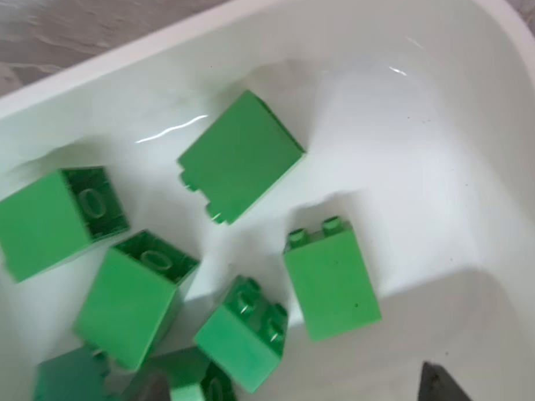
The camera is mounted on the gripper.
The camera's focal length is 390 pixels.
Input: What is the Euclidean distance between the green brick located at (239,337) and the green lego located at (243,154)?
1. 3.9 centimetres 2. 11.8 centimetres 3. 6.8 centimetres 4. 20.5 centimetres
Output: 3
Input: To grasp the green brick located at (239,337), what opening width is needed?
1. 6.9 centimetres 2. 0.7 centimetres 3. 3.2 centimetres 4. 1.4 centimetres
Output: 3
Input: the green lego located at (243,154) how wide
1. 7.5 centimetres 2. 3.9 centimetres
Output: 2
